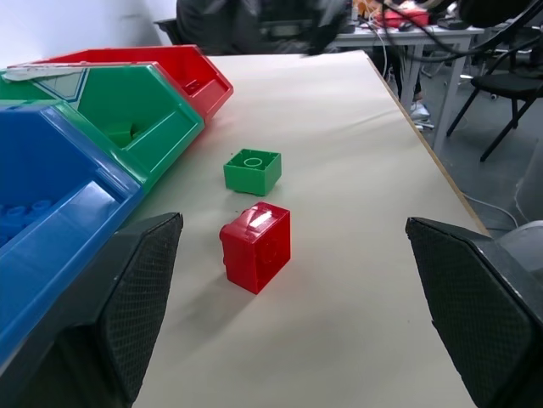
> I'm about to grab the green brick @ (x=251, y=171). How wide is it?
44mm
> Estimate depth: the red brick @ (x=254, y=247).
153mm
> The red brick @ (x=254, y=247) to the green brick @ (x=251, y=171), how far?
100mm
